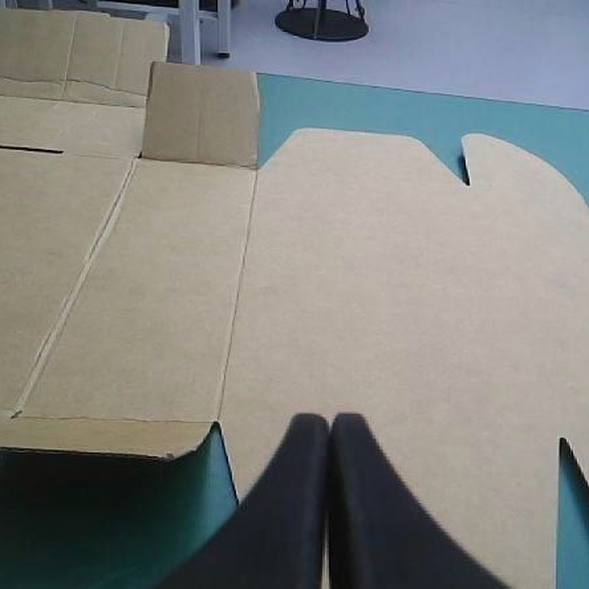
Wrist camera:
1. Project the fingertip-to-box @ (x=430, y=292) vector onto the approach axis: how long is it (m)?
0.289 m
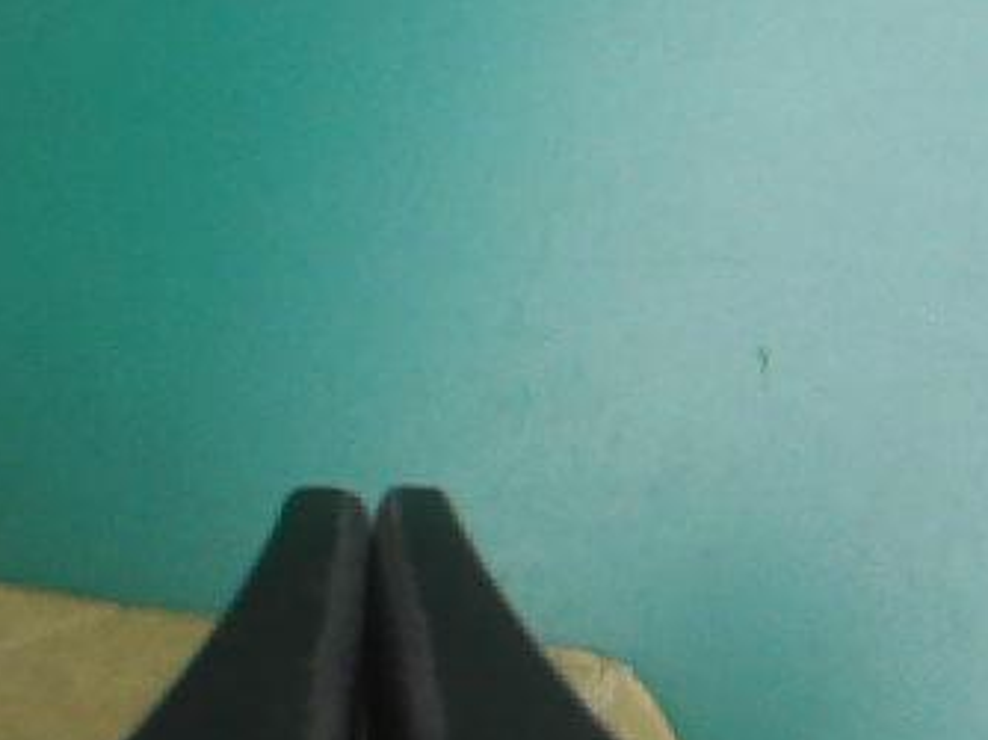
2. Project the fingertip-to-teal-green cover @ (x=652, y=13) vector onto the approach axis: how long is it (m)?
0.206 m
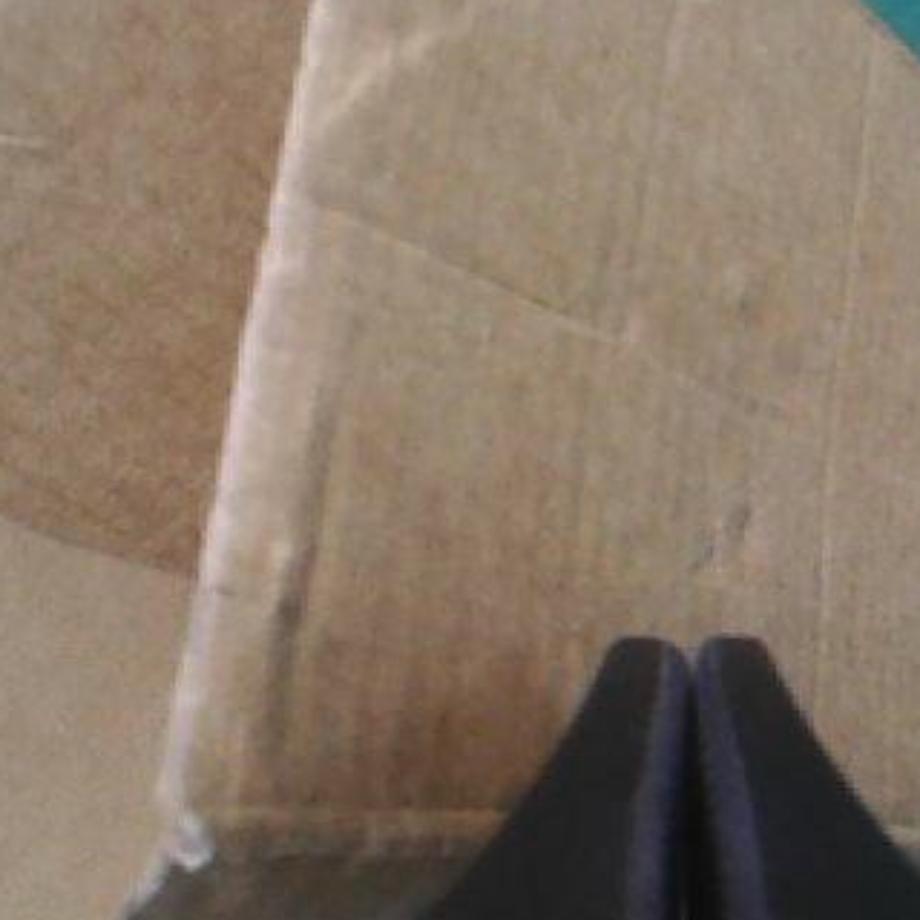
3. Project the fingertip-to-brown box @ (x=679, y=317) vector onto the approach axis: how long is it (m)?
0.035 m
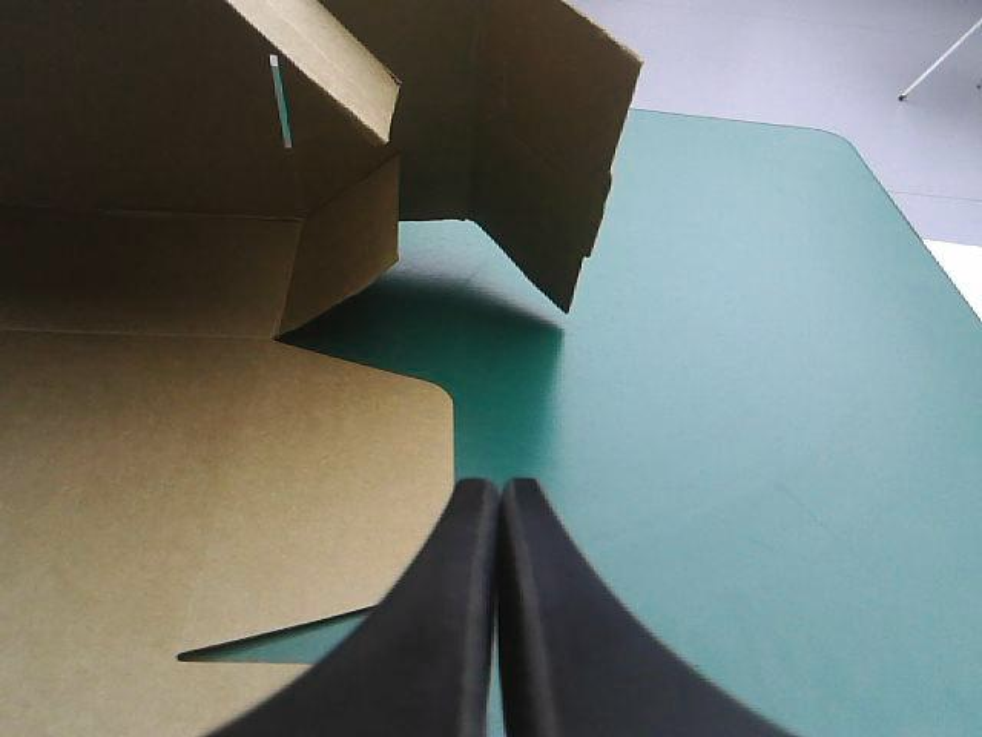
4. Project the fingertip-to-box @ (x=540, y=208) vector onto the approach axis: how long is it (m)?
0.265 m
